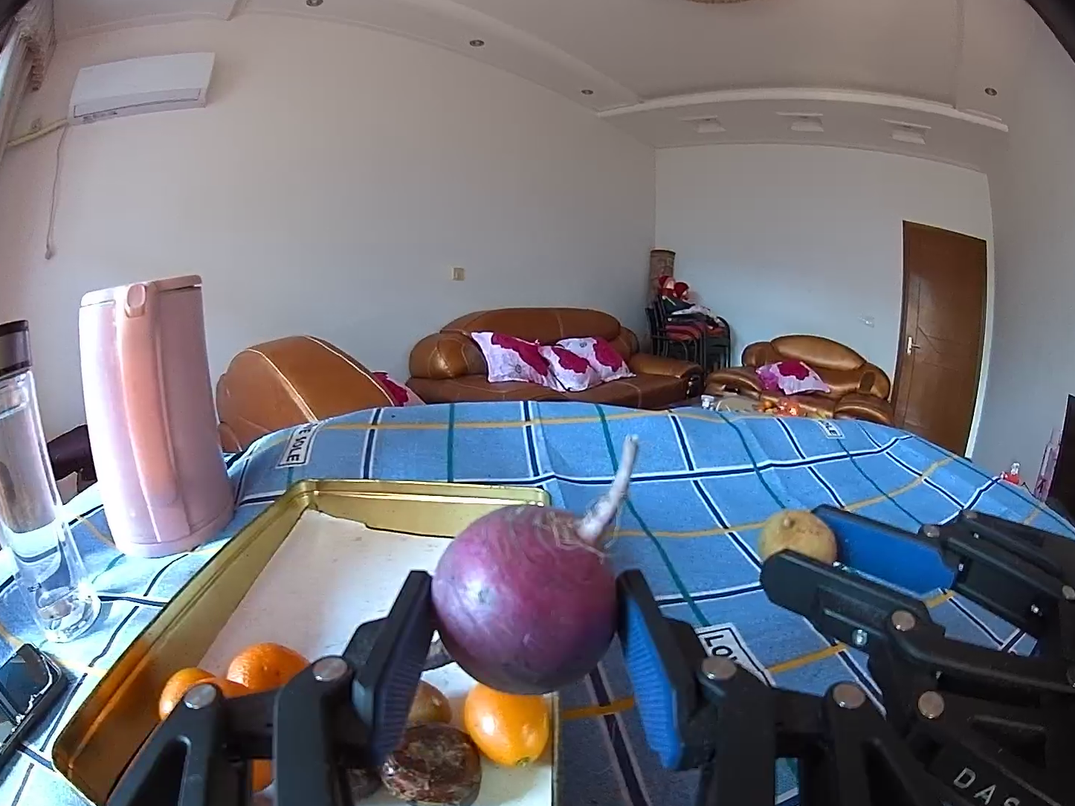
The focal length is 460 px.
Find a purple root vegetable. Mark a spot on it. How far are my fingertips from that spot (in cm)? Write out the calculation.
Where the fingertips would meet: at (523, 584), depth ≈ 13.1 cm
Purple root vegetable: at (523, 590), depth ≈ 9.4 cm
Forward = object depth − fingertip depth = 9.4 − 13.1 = -3.7 cm
Right of the fingertips ≈ 0.0 cm
Down from the fingertips ≈ -0.9 cm
Total distance = √(forward² + right² + down²) = √((-3.7)² + 0.0² + (-0.9)²) = 3.8 cm
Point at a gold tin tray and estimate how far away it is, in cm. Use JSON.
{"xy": [395, 503], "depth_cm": 33.0}
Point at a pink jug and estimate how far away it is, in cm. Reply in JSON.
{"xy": [143, 341], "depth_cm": 20.7}
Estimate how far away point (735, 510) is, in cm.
38.2
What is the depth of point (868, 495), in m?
0.390
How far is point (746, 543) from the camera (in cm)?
33.7
